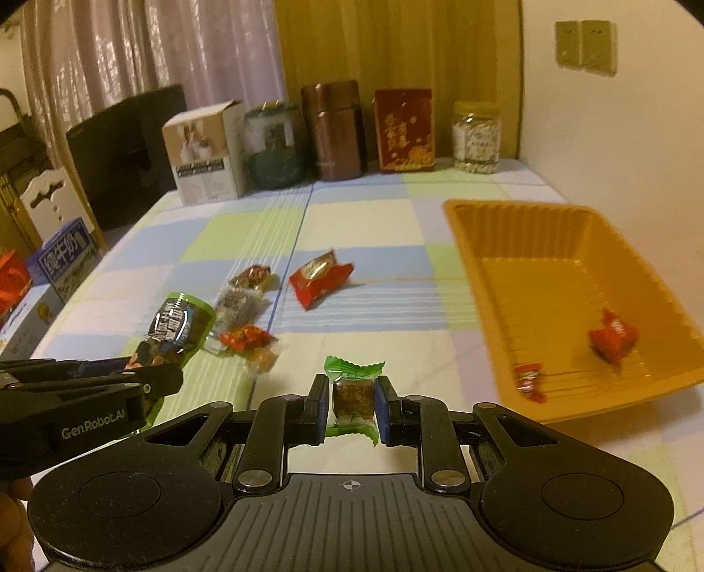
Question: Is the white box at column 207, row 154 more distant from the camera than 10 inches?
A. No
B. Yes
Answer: B

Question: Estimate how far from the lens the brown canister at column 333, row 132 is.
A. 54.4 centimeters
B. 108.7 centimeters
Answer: A

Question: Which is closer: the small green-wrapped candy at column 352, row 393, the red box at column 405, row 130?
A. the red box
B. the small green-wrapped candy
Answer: B

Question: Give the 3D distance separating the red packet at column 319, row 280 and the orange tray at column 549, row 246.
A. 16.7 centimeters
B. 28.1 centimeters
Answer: B

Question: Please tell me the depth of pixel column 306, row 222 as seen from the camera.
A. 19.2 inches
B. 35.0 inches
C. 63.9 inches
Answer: A

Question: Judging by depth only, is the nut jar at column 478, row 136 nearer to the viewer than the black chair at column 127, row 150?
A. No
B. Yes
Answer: B

